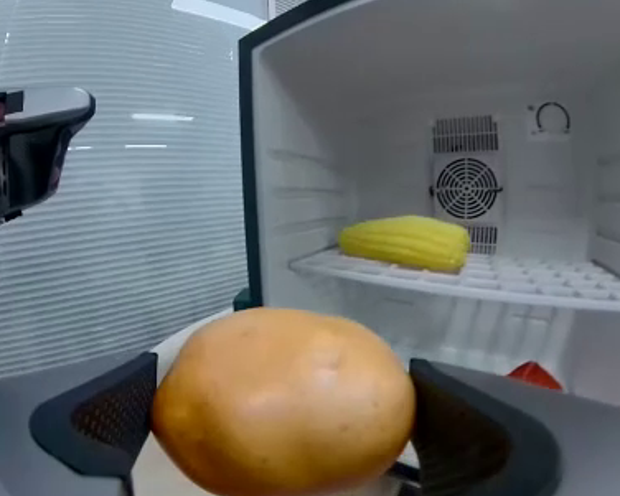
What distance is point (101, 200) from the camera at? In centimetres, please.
55.6 centimetres

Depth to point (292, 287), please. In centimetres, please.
29.9 centimetres

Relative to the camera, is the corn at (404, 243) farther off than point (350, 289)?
no

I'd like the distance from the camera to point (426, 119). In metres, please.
0.324 metres

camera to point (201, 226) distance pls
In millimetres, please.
775 millimetres

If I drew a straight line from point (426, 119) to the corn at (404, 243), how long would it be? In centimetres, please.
20.6 centimetres

